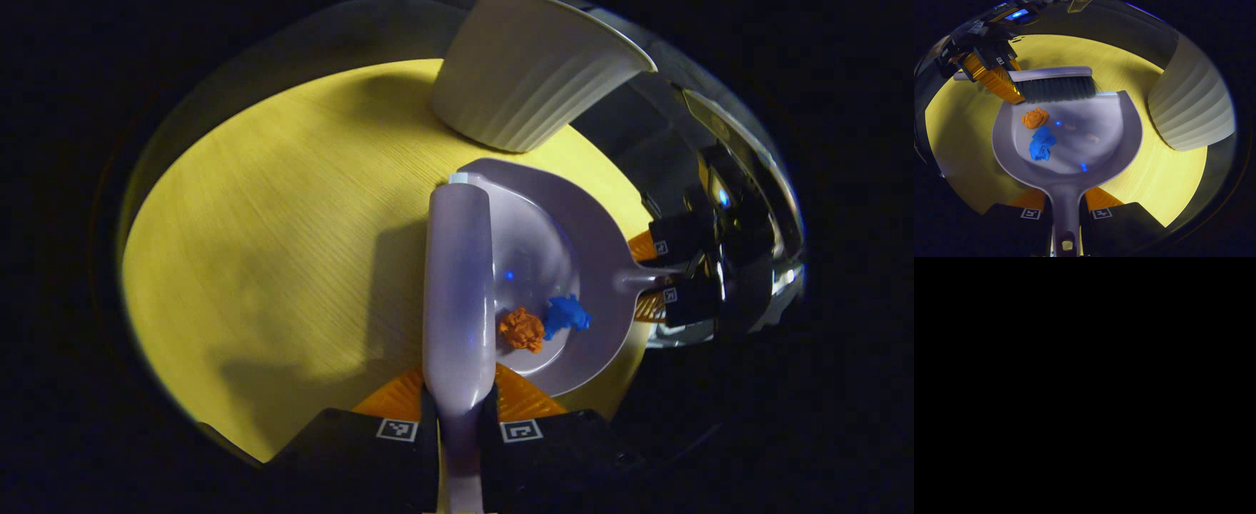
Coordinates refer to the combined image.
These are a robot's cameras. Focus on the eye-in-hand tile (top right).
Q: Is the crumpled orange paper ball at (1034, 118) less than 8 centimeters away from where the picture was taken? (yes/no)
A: no
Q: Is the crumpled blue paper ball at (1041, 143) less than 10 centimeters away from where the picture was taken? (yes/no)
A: no
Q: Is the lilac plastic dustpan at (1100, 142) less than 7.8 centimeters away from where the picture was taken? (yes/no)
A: no
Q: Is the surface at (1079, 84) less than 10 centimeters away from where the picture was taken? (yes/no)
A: no
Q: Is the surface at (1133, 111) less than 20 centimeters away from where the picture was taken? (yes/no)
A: yes
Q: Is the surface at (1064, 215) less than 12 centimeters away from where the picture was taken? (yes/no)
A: yes
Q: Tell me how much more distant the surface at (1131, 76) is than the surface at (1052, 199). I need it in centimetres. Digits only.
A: 16.6
